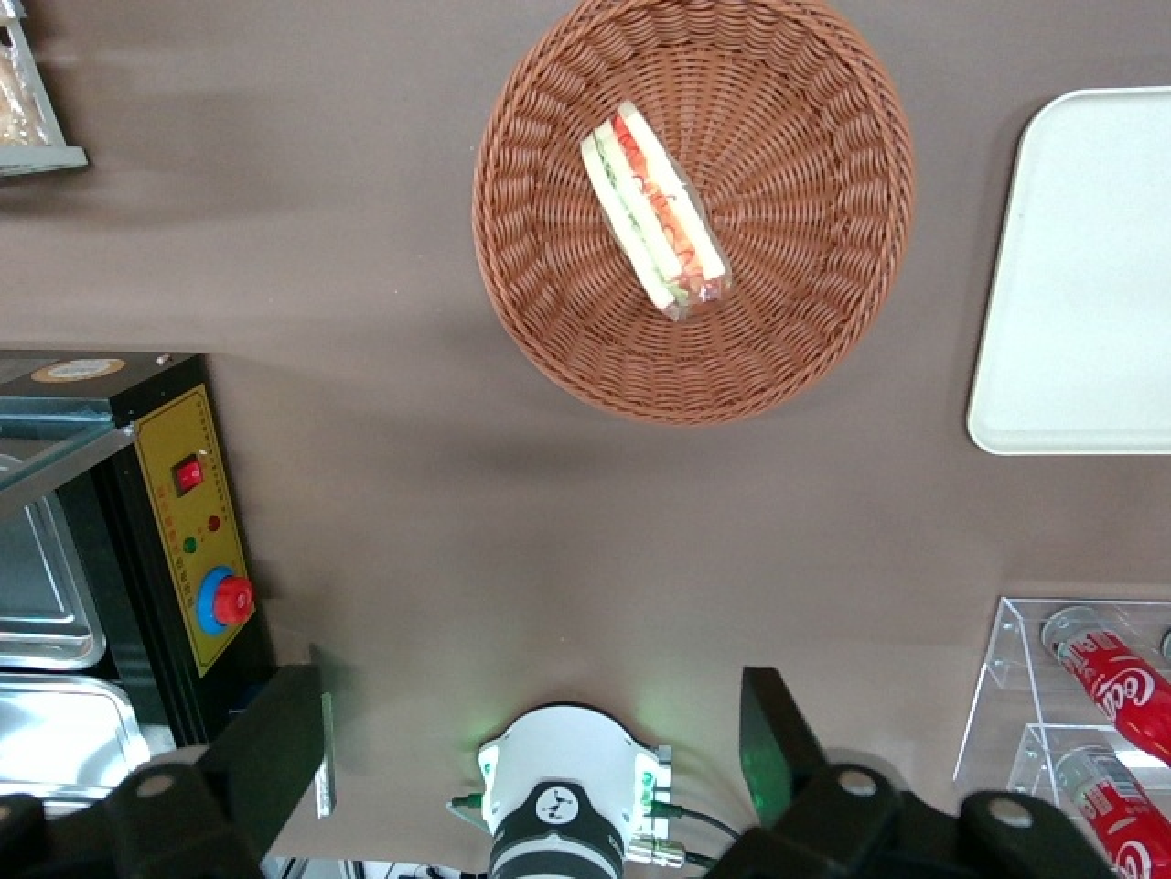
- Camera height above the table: 55.6 cm
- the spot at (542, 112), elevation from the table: 3.3 cm
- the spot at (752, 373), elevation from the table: 3.4 cm
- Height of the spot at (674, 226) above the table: 10.7 cm
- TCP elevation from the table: 42.9 cm
